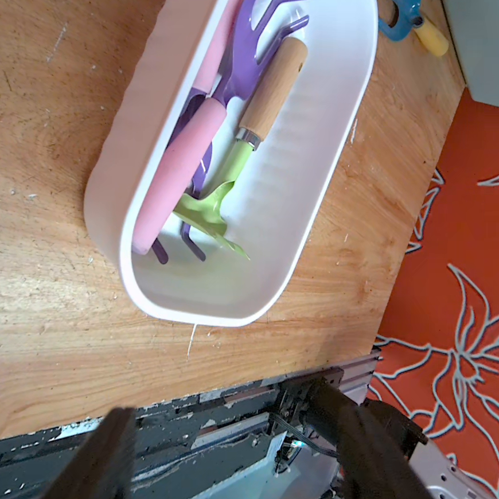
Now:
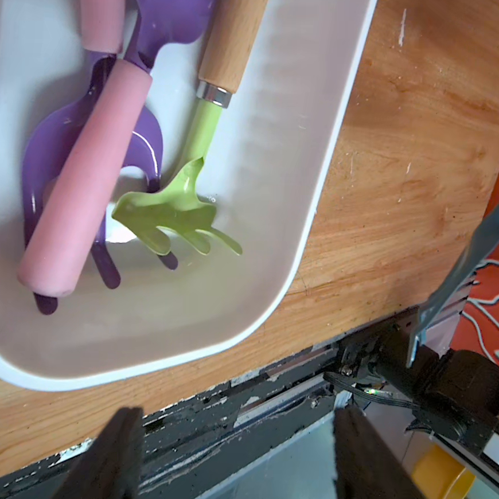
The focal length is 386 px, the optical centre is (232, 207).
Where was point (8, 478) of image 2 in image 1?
[18, 440]
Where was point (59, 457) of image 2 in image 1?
[60, 433]
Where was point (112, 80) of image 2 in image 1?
[202, 108]
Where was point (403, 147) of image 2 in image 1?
[344, 220]
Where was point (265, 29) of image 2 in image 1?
[280, 106]
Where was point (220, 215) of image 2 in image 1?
[229, 231]
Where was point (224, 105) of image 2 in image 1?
[254, 147]
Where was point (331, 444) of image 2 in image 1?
on the gripper
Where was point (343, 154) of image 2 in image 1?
hidden
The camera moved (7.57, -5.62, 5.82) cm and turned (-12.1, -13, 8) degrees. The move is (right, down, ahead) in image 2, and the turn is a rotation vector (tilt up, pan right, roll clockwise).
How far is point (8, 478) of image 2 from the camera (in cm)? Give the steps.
In image 1: (18, 440)
Lens distortion: small, but non-square pixels can throw off triangulation
Depth by eye ≈ 22.8 cm
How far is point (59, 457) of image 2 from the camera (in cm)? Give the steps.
In image 1: (60, 433)
Lens distortion: small, but non-square pixels can throw off triangulation
Depth by eye ≈ 24.6 cm
